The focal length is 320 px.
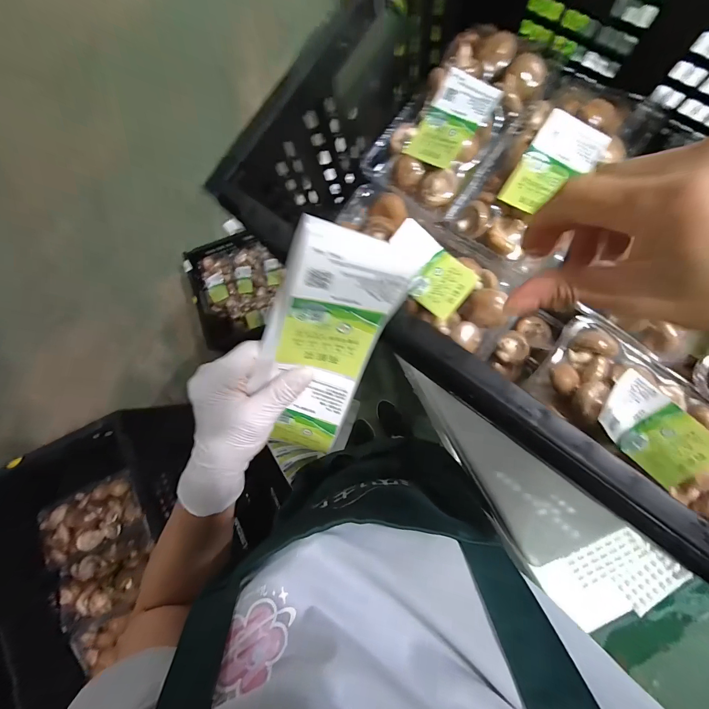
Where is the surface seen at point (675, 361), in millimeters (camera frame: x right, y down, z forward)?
(313, 7, 317)

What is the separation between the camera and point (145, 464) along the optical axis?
51.5cm

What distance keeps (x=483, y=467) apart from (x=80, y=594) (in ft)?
2.61

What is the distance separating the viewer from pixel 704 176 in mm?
109

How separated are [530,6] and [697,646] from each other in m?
1.85

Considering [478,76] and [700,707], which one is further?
[700,707]

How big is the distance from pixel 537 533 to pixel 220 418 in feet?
1.29

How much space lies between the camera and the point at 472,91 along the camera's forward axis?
1.134 feet

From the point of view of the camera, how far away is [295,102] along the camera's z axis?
0.870 ft

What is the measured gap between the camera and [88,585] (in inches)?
24.70

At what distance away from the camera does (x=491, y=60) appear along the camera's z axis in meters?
0.35

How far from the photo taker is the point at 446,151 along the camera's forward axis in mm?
343

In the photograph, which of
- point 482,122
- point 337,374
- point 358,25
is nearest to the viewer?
point 337,374

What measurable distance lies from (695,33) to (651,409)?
332 mm

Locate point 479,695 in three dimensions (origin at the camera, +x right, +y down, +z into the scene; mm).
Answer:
(63, 172, 163)

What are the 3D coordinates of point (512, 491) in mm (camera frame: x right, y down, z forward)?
(196, 171, 403)

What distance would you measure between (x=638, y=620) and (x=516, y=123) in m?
1.66

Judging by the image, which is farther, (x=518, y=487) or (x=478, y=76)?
(x=518, y=487)

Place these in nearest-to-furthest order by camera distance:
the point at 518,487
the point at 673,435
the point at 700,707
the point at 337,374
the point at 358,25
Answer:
the point at 337,374, the point at 358,25, the point at 673,435, the point at 518,487, the point at 700,707

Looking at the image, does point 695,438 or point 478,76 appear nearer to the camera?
point 695,438

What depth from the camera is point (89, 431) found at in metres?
0.53

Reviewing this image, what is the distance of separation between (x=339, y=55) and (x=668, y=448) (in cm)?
44.1

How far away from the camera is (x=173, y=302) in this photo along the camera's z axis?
1604 millimetres
